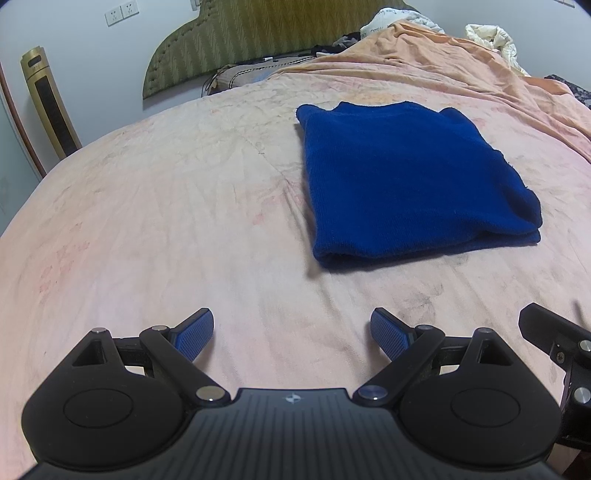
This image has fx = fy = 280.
What's the distance from my viewpoint to the point at x=263, y=317?
=> around 0.174 m
What's the distance from my viewpoint to the point at x=302, y=10?
=> around 1.159 m
What's the distance from my viewpoint to the point at x=255, y=380?
=> around 0.143 m
What's the distance from my viewpoint to the point at x=176, y=421?
=> around 0.047 m
What's the distance from my viewpoint to the point at x=383, y=229?
=> around 0.182 m
